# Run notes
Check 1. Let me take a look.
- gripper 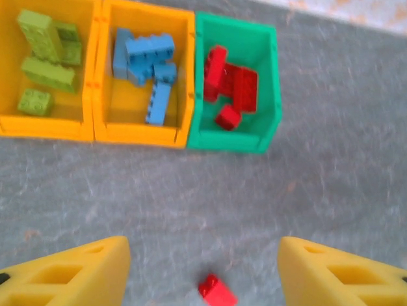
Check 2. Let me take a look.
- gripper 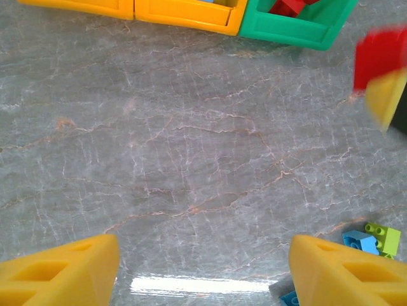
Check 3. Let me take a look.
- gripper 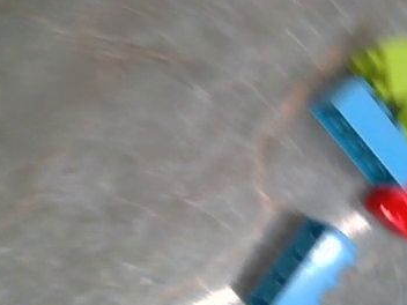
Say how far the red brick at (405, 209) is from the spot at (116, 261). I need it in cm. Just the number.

16.8

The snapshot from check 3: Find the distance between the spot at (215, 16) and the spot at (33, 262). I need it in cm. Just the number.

16.6

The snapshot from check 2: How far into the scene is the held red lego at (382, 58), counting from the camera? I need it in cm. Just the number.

16.9

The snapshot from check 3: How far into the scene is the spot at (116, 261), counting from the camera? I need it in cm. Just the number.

24.6

